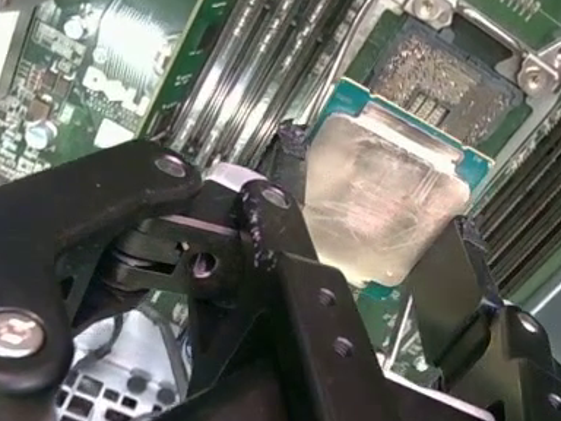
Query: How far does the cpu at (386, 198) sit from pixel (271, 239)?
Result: Approximately 54 millimetres.
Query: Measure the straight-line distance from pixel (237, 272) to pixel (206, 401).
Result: About 39 millimetres.
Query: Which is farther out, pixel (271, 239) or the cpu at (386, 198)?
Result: That would be the cpu at (386, 198).
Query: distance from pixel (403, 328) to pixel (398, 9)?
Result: Close to 141 millimetres.
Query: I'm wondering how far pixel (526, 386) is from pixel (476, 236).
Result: About 60 millimetres apart.
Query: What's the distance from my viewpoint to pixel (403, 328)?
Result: 264 millimetres from the camera.
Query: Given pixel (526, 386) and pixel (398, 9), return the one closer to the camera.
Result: The nearer one is pixel (526, 386).
